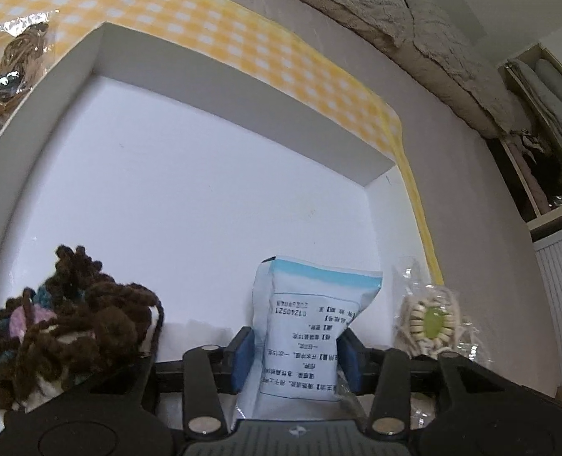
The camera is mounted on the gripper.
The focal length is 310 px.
Input: Which is nearest the camera out of point (x=435, y=185) and point (x=390, y=225)? Return JSON.
Output: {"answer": "point (x=390, y=225)"}
Input: From the camera, how far is point (x=119, y=145), in cm? Return JSON.
Output: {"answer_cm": 18.8}
Input: What distance is there between point (x=481, y=182) and point (x=315, y=54), in cm? Return JSON.
Output: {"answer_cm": 64.3}
